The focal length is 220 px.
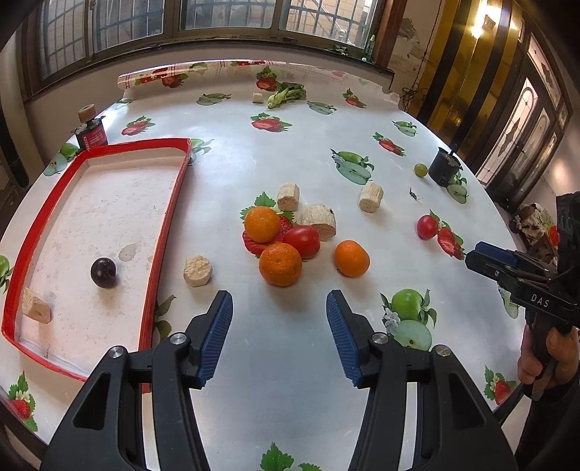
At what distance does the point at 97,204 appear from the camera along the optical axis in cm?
21.5

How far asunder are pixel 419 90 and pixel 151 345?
1.78 metres

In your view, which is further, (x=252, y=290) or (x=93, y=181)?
(x=93, y=181)

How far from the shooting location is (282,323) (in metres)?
0.17

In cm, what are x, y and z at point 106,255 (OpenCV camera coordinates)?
(-17.7, 1.8, 18.0)

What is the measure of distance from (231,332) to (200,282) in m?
0.05

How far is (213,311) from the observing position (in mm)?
97

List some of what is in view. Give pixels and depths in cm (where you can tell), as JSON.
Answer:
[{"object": "dark plum", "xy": [103, 272], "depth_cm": 15.0}, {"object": "red-labelled can", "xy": [90, 132]}, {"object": "red tomato", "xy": [302, 240], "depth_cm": 20.0}, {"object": "red-rimmed tray", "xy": [170, 202], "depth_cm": 19.7}, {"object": "wood block", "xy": [35, 308]}]

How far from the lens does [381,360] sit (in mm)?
65

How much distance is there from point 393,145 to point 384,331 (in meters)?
0.42

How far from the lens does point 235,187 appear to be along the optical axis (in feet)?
0.86

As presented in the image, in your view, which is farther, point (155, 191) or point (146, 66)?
point (146, 66)

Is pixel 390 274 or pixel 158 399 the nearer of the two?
pixel 158 399

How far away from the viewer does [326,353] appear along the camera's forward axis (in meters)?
0.16

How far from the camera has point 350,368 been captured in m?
0.07

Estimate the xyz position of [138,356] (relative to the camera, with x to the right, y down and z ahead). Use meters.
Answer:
(-0.057, 0.048, 0.068)

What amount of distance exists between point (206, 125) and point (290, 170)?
19.3 cm

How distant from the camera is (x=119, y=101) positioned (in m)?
0.41
